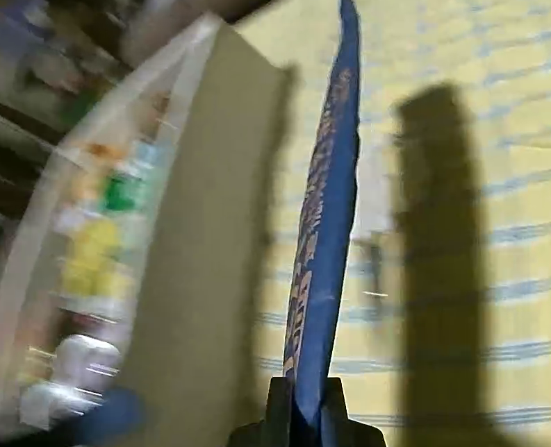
what's the real distance the surface at (101, 78) to the surface at (406, 334)
[inches]
~61.4 inches.
dist the surface at (509, 275) to the surface at (6, 249)? [inches]
~51.6 inches.
The surface at (240, 66) is how far from the camera? [inches]
~13.4 inches.
what depth is the surface at (509, 275) at
[inches]
~7.2 inches.
Any idea how far the surface at (240, 66) is from the surface at (404, 285)? [inches]
~8.9 inches.
Depth of the surface at (101, 78) from the viewer? [inches]
~57.2 inches.
